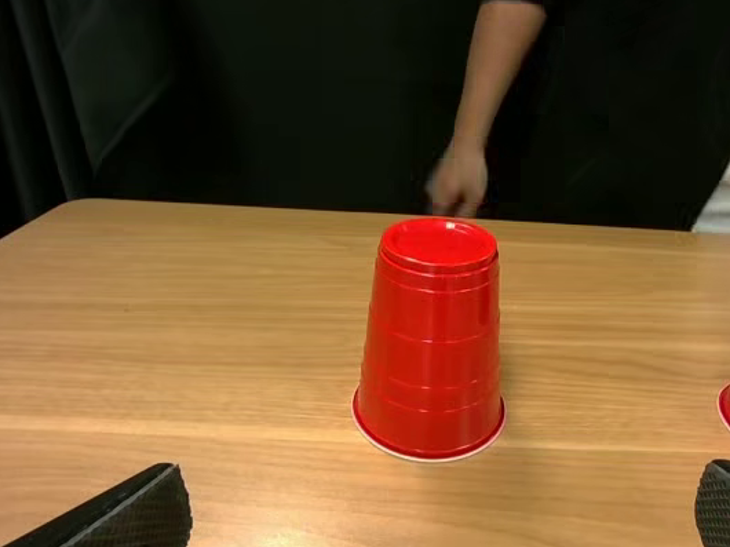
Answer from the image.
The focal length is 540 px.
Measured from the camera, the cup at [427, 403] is 285 mm away.
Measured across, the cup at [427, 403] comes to 71 mm.
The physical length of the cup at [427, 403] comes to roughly 134 mm.
